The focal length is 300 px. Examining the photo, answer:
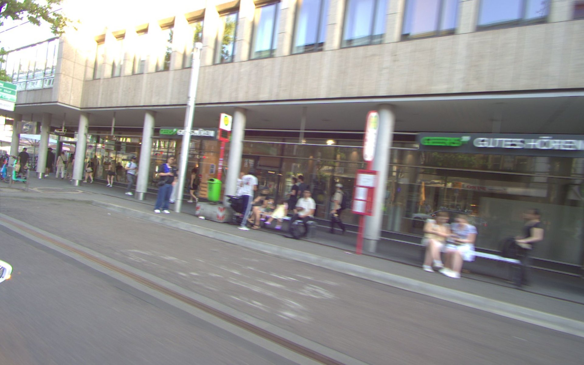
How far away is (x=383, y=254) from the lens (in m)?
7.93

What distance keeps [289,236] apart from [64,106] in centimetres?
1399

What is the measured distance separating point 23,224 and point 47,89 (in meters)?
11.8

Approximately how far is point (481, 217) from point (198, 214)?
9240 mm

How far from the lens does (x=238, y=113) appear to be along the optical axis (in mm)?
10466

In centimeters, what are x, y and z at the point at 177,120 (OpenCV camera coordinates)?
(-555, -323, 1438)

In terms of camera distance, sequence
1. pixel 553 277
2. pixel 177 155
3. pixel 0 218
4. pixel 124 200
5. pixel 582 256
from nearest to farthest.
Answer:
pixel 0 218
pixel 553 277
pixel 582 256
pixel 124 200
pixel 177 155

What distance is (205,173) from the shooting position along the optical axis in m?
16.1

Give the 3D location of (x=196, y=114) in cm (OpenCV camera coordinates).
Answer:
(-395, -302, 1232)

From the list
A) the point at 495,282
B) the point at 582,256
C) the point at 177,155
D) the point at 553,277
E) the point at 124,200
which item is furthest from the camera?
the point at 177,155

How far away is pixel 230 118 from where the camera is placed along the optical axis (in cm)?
1235

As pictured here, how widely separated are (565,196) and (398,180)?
5.75 meters

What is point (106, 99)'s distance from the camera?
14165 millimetres

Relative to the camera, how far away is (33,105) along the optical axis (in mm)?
15960

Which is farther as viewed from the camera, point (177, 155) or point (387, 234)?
point (177, 155)

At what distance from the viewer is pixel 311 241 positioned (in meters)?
8.45

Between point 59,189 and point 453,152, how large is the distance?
52.8 feet

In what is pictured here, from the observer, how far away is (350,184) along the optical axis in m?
11.9

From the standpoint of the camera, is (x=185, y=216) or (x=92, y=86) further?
(x=92, y=86)

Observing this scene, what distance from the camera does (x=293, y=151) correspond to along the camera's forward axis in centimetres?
1590

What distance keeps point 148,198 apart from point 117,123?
6.26 metres

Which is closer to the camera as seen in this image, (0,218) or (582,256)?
(0,218)

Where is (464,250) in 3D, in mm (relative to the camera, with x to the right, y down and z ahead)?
(3674, 1240, 6447)
